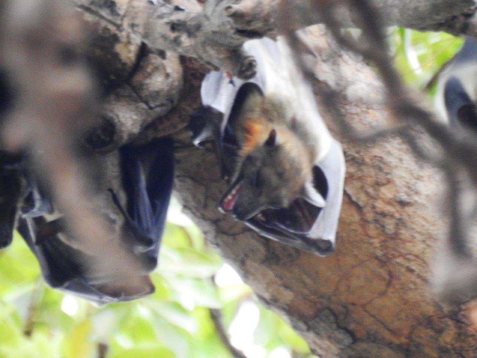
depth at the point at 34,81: 304 mm
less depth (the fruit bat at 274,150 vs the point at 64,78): the point at 64,78
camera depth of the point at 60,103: 306 mm
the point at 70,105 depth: 306 mm
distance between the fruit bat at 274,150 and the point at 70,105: 355 mm
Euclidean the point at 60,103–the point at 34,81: 12 mm
